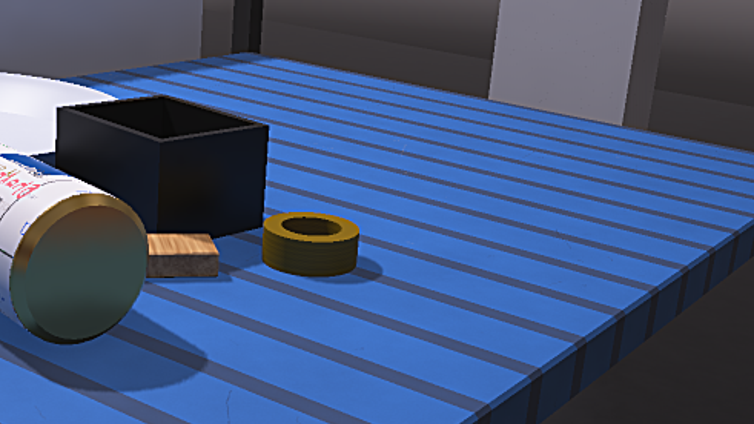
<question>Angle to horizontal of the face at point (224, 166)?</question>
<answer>About 90 degrees</answer>
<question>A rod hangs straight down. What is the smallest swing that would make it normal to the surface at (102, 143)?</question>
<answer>About 90 degrees</answer>
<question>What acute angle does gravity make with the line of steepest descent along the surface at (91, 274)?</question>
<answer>About 0 degrees</answer>
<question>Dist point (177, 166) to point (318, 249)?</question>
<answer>About 0.086 m</answer>
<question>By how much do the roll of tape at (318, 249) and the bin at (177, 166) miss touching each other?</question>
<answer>About 0.029 m</answer>
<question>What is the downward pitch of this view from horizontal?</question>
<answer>About 17 degrees</answer>
